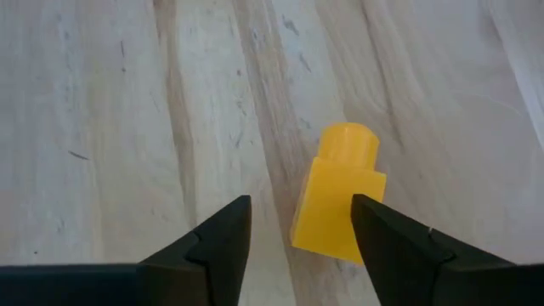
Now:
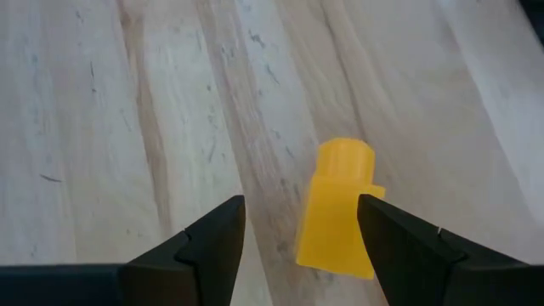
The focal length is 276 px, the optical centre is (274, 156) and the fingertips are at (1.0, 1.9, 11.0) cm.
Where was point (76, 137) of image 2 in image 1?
[105, 116]
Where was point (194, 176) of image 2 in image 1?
[220, 161]
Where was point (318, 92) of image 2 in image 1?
[350, 82]
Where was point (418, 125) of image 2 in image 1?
[453, 120]
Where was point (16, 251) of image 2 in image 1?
[44, 226]
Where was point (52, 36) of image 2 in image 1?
[85, 13]
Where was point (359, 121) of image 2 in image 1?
[391, 113]
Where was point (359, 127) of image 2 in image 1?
[391, 120]
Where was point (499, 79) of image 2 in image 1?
out of view
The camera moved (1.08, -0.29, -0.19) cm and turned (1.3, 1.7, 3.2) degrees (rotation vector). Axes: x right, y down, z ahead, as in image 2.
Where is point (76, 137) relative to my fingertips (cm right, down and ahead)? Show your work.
In image 1: (105, 116)
Lens distortion: small
Corrected for the turn = (105, 116) rotated by (-1.3, -1.7, -3.2) degrees = (92, 132)
Disparity in x = 92 - 76 = 16 px
Pixels from centre = 92 - 274 = -182 px
Depth = (focal length * move right - pixels from centre * move ahead) / disparity = (276 * 1.08 - (-182) * (-0.19)) / 16 = (298.08 - 34.58) / 16 = 263.5 / 16 = 16.5 cm
Right of the camera = (x - centre x) * depth / focal length = (76 - 274) * 16.5 / 276 = -11.8 cm
Down from the camera = (y - centre y) * depth / focal length = (137 - 156) * 16.5 / 276 = -1.1 cm
Offset = (right, down, depth) - fingertips = (-11.8, -1.1, 16.5) - (1.0, 1.9, 11.0) = (-12.8, -3.0, 5.5) cm
If I closed now, would that point be between the fingertips? no
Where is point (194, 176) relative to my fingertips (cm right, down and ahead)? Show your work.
In image 1: (220, 161)
Lens distortion: small
Corrected for the turn = (220, 161) rotated by (-1.3, -1.7, -3.2) degrees = (212, 171)
Disparity in x = 212 - 194 = 18 px
Pixels from centre = 212 - 274 = -62 px
Depth = (focal length * move right - pixels from centre * move ahead) / disparity = (276 * 1.08 - (-62) * (-0.19)) / 18 = (298.08 - 11.78) / 18 = 286.3 / 18 = 15.9 cm
Right of the camera = (x - centre x) * depth / focal length = (194 - 274) * 15.9 / 276 = -4.6 cm
Down from the camera = (y - centre y) * depth / focal length = (176 - 156) * 15.9 / 276 = 1.2 cm
Offset = (right, down, depth) - fingertips = (-4.6, 1.2, 15.9) - (1.0, 1.9, 11.0) = (-5.6, -0.7, 4.9) cm
If I closed now, would that point be between the fingertips? no
